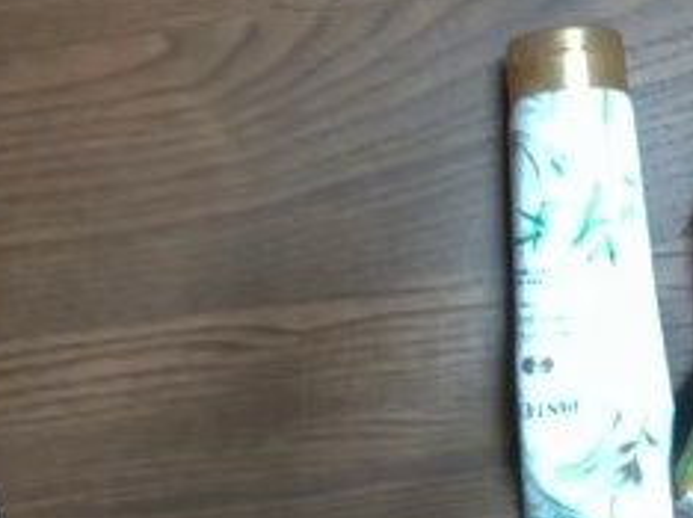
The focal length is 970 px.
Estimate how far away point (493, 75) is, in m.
0.419
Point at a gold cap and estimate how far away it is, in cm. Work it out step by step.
Pixel: (573, 54)
Edges: (509, 65), (624, 56)
Size in pixels = sqrt((624 - 509)^2 + (65 - 56)^2) = 115 px
Actual size ≈ 4.6 cm
Depth = focal length * actual size / size in pixels = 970 * 4.6 / 115 = 38.8 cm
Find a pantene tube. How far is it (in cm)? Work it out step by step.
Pixel: (590, 359)
Edges: (517, 307), (656, 301)
Size in pixels = sqrt((656 - 517)^2 + (307 - 301)^2) = 139 px
Actual size ≈ 5.4 cm
Depth = focal length * actual size / size in pixels = 970 * 5.4 / 139 = 37.7 cm
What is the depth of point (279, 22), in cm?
42.0
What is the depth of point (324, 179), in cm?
41.2
